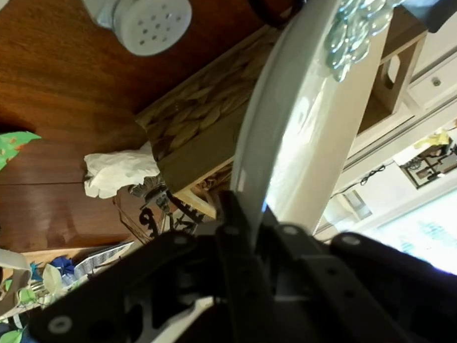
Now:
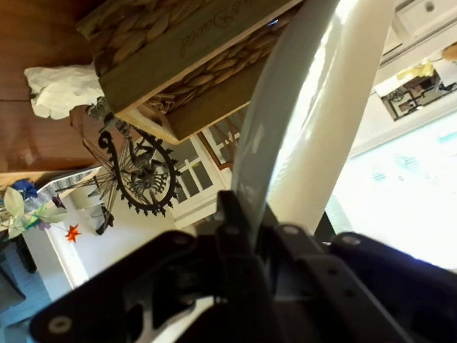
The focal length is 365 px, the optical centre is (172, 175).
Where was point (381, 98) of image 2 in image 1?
[400, 167]
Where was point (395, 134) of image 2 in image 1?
[419, 202]
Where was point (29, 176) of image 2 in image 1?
[67, 252]
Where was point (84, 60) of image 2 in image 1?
[134, 146]
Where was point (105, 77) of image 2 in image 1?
[162, 161]
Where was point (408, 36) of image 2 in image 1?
[420, 109]
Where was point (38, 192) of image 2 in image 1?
[74, 268]
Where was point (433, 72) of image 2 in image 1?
[449, 140]
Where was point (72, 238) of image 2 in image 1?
hidden
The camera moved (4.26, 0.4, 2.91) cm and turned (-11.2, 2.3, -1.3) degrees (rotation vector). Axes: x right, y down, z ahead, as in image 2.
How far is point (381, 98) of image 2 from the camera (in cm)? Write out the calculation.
Match in image 1: (400, 167)
Lens distortion: small
With the camera's turn undone = (400, 167) rotated by (11.2, -2.3, 1.3) degrees = (386, 101)
Shift in x = 386 − 381 = 5 px, too small to triangulate
Estimated depth ≈ 204.3 cm
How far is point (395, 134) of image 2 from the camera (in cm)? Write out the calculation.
Match in image 1: (419, 202)
Lens distortion: small
With the camera's turn undone = (419, 202) rotated by (11.2, -2.3, 1.3) degrees = (399, 136)
Shift in x = 399 − 395 = 4 px, too small to triangulate
Estimated depth ≈ 206.7 cm
